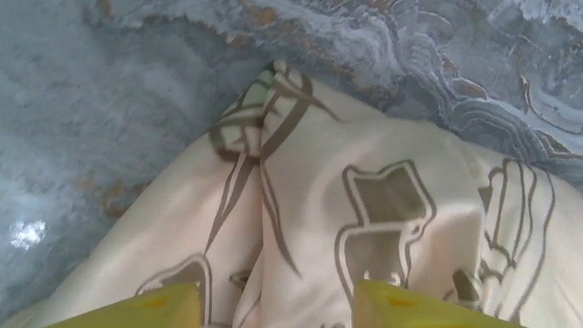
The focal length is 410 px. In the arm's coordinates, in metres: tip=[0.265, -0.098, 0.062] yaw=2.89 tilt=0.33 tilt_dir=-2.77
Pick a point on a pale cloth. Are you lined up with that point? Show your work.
Pale cloth: at (310, 192)
Where the gripper would land: (237, 223)
Error right in the image ≈ 0.015 m
Error up in the image ≈ 0.018 m
Image right, in the arm's axes = (cos(yaw), sin(yaw)) = (cos(2.89), sin(2.89)) = (-0.969, 0.249)
Image up, in the arm's axes = (-sin(yaw), cos(yaw)) = (-0.249, -0.969)
Move = error right * image right + error up * image up = 0.015 * (-0.969, 0.249) + 0.018 * (-0.249, -0.969) = (-0.019, -0.014) m
Target = tip + move = (0.265, -0.098) + (-0.019, -0.014) = (0.246, -0.112) m
Distance to move = sqrt((-0.019)^2 + (-0.014)^2) = 0.024 m
Lined up (within 0.02 m)? 0.024 >= 0.02, so no
